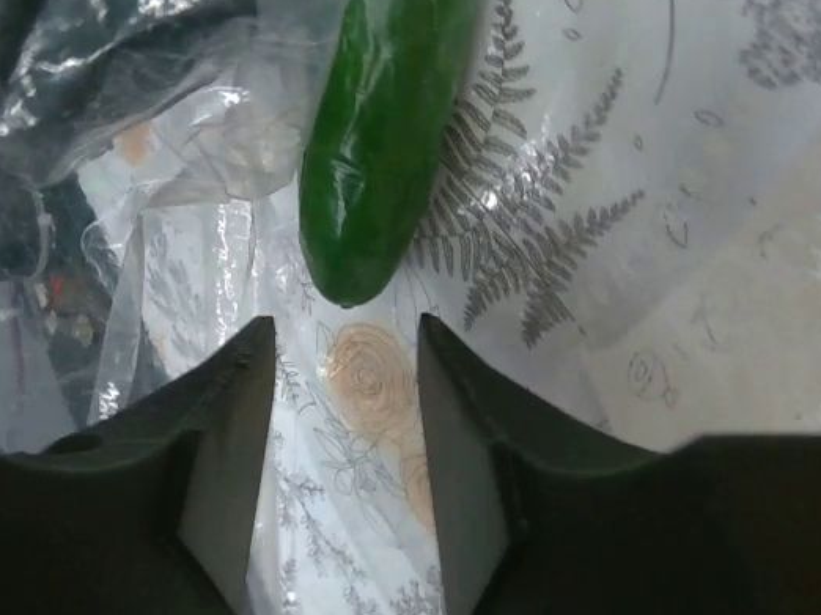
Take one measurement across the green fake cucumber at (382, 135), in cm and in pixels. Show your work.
Physical size ≈ 3.1 cm
Edge pixels: (317, 116), (439, 152)
Size in the image = √((439 − 317)² + (152 − 116)²) = 127 px
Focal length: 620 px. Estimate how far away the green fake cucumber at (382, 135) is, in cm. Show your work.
Depth = focal length × physical size / size in the image = 620 × 3.1 / 127 = 15.1 cm
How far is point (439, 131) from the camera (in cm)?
15.1
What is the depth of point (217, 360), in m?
0.11
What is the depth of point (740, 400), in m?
0.13
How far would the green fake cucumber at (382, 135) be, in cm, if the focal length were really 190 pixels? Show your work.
Depth = focal length × physical size / size in the image = 190 × 3.1 / 127 = 4.6 cm
